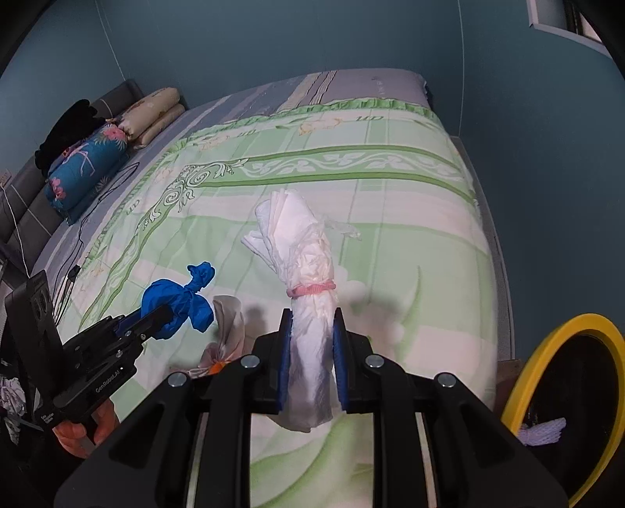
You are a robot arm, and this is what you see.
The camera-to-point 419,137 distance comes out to 402mm.
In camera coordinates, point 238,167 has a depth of 510mm.
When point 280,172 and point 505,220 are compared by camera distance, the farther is point 505,220.
